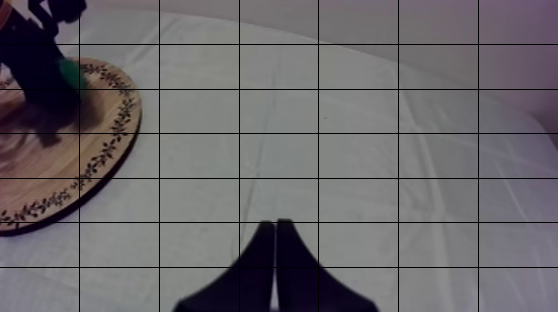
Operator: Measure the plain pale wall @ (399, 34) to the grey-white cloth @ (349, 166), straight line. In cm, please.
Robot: 35.1 centimetres
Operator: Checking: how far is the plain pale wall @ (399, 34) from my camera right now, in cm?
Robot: 57.8 centimetres
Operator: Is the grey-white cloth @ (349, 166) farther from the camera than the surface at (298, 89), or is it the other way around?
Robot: the surface at (298, 89)
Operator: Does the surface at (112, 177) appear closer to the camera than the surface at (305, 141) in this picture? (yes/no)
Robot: yes
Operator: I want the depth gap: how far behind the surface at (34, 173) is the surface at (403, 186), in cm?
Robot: 11.6 centimetres
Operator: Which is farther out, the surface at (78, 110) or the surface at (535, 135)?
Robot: the surface at (535, 135)
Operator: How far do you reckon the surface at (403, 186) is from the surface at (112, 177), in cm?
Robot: 33.5 centimetres
